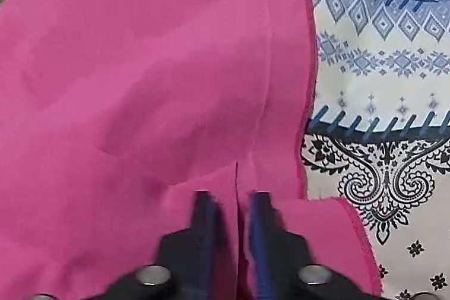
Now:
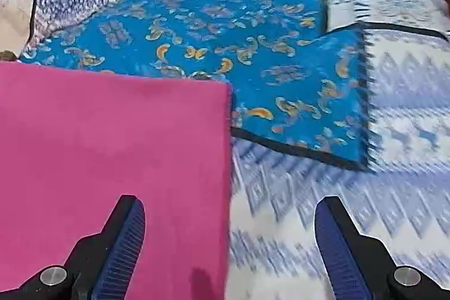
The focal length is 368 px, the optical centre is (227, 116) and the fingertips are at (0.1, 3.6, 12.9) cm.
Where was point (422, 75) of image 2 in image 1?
out of view
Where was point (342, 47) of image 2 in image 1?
out of view
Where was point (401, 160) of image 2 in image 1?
out of view
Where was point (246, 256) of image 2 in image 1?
[334, 56]
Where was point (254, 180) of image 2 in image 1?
out of view
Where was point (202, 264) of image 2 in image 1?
[295, 58]
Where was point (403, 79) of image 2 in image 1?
out of view
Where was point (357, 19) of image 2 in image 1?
out of view
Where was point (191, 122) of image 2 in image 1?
out of view
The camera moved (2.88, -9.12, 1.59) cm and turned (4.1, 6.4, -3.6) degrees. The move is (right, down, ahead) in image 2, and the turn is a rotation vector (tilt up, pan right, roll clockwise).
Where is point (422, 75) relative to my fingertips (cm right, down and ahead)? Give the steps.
Match in image 1: out of view, so can't triangulate
Depth by eye ≈ 24.2 cm
Right of the camera ≈ 14.4 cm
Down from the camera ≈ -3.0 cm
From the fingertips = (right, down, depth) − fingertips = (14.4, -3.0, 24.2) − (0.1, 3.6, 12.9) = (14.3, -6.6, 11.3) cm
If I closed now, would that point be between the fingertips? no
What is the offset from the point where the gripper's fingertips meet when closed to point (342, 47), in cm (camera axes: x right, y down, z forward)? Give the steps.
Match in image 1: out of view, so can't triangulate
Depth by eye ≈ 27.0 cm
Right of the camera ≈ 8.9 cm
Down from the camera ≈ -5.3 cm
From the fingertips = (right, down, depth) − fingertips = (8.9, -5.3, 27.0) − (0.1, 3.6, 12.9) = (8.8, -8.9, 14.1) cm
If I closed now, would that point be between the fingertips? no
